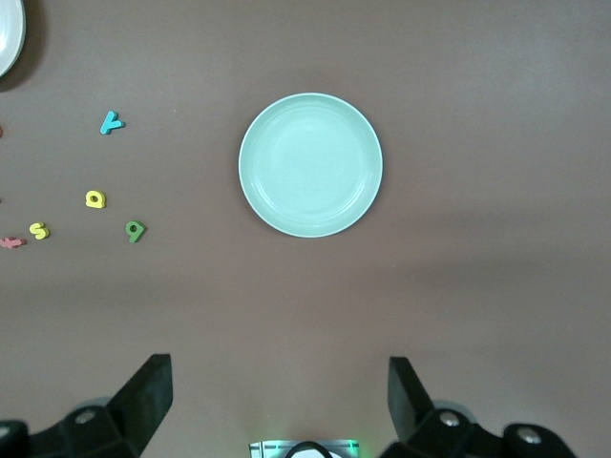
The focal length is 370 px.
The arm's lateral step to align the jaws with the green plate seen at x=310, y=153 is 0.018 meters to the right.
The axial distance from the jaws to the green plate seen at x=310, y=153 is 0.380 meters.
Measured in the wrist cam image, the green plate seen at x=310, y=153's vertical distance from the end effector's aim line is 0.127 meters up.
